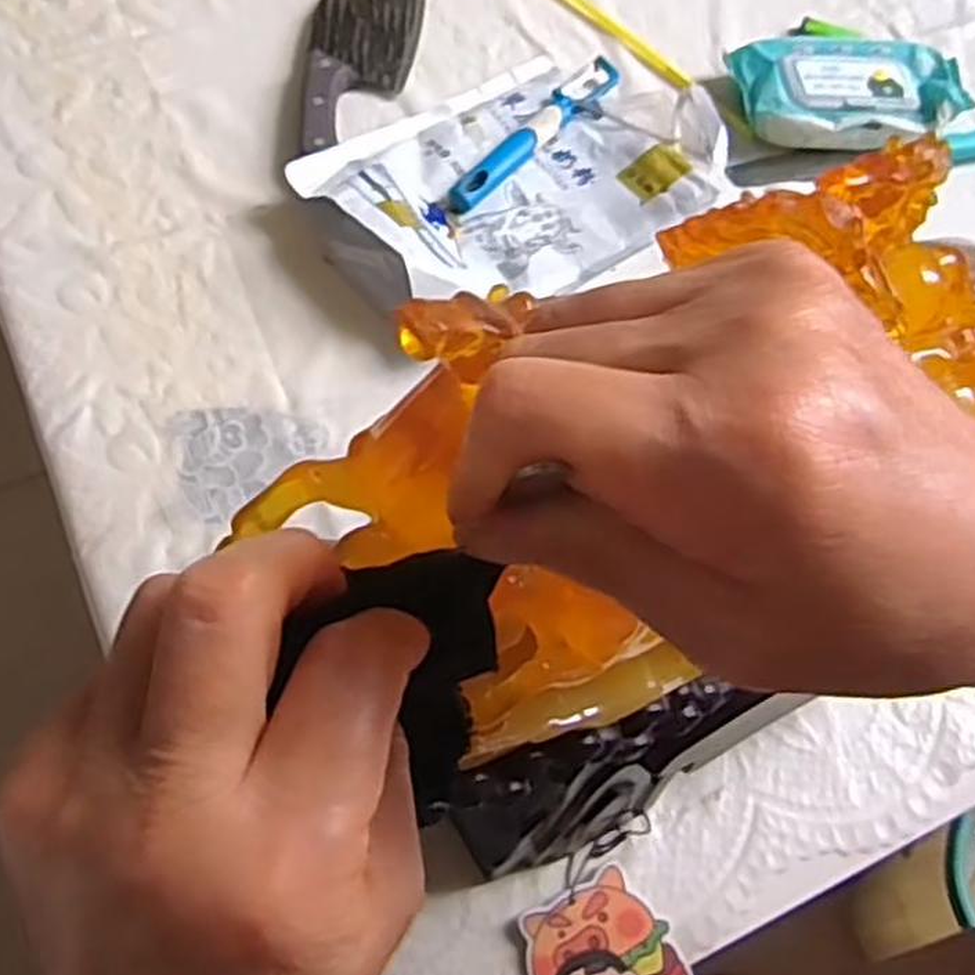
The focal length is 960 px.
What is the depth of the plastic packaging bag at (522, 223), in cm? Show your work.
Endpoints: (381, 246), (717, 108)
Actual size ≈ 24.5 cm
Apparent size = √((717 - 381)² + (246 - 108)²) = 363 px
Depth = focal length × actual size / apparent size = 960 × 24.5 / 363 = 64.8 cm
